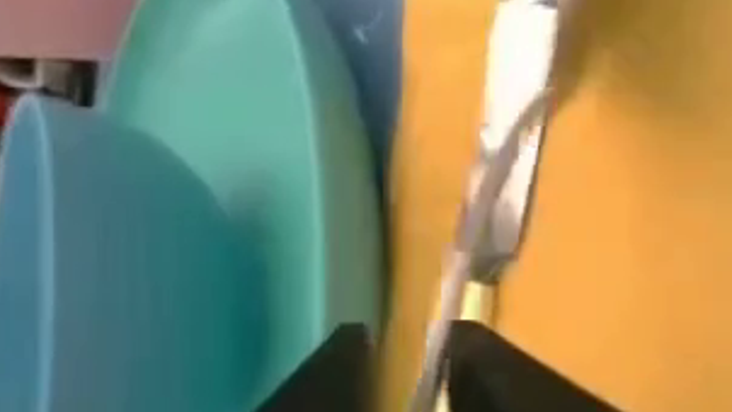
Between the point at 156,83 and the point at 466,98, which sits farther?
the point at 156,83

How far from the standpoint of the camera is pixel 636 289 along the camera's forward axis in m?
0.135

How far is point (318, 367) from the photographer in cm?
8.8

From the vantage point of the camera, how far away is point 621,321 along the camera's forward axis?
137 mm

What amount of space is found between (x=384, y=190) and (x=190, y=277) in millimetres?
60

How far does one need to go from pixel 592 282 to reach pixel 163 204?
4.87 inches

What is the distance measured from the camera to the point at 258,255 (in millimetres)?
250

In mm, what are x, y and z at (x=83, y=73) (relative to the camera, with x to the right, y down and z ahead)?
(-191, -89, 521)

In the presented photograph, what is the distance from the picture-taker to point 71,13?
0.348 metres

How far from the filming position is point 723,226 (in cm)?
12.2

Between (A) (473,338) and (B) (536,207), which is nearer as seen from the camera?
(A) (473,338)

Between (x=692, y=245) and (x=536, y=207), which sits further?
(x=536, y=207)

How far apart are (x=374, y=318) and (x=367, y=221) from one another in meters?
0.023

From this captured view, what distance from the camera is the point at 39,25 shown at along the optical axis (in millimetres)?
340

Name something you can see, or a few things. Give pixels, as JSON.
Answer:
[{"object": "spoon", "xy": [517, 141]}]

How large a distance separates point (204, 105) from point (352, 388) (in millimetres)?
233

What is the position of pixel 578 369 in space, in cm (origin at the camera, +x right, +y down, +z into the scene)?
(3.8, 3.0, 14.4)

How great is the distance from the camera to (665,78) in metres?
0.133
